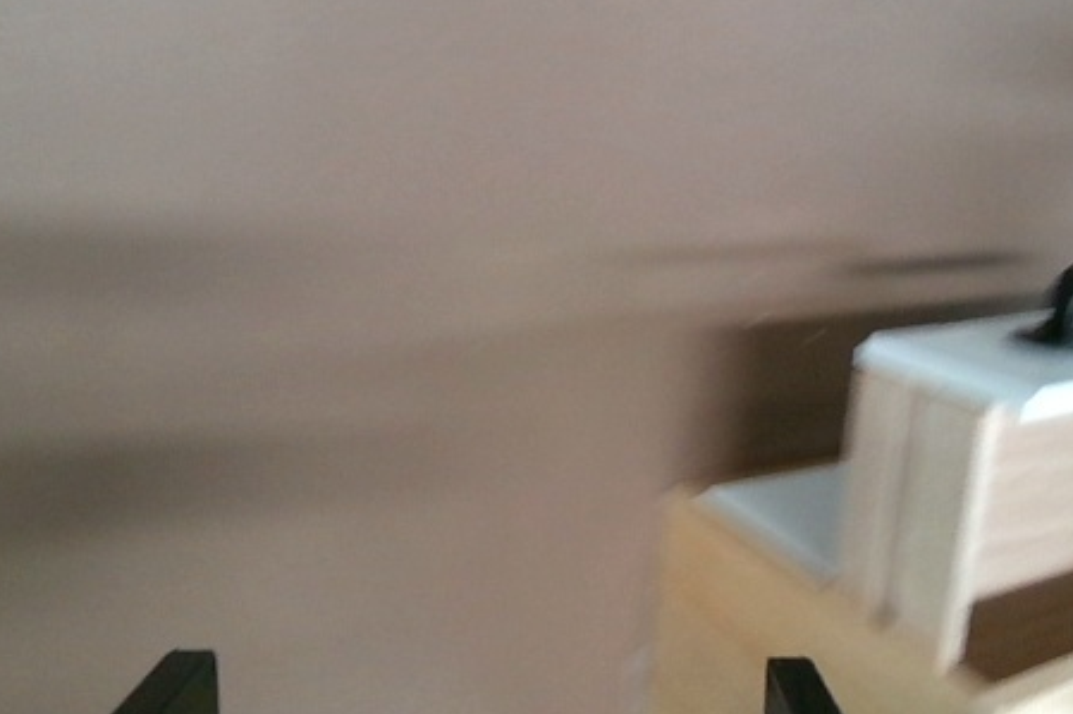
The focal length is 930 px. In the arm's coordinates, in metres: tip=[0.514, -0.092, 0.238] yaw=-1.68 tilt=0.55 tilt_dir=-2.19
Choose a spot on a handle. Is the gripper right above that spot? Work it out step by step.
Handle: at (1064, 294)
Where the gripper would land: (235, 298)
Offset right in the picture ≈ 0.330 m
Offset up in the picture ≈ -0.018 m
Picture right, in the arm's axes = (cos(yaw), sin(yaw)) = (cos(-1.68), sin(-1.68)) = (-0.109, -0.994)
Picture up, in the arm's axes = (-sin(yaw), cos(yaw)) = (0.994, -0.109)
Move = offset right × picture right + offset up × picture up = 0.330 × (-0.109, -0.994) + (-0.018) × (0.994, -0.109) = (-0.054, -0.326) m
Target = tip + move = (0.514, -0.092) + (-0.054, -0.326) = (0.460, -0.418) m
Length of the move = √((-0.054)² + (-0.326)²) = 0.330 m
Lined up (within 0.02 m)? 0.330 ≥ 0.02, so no
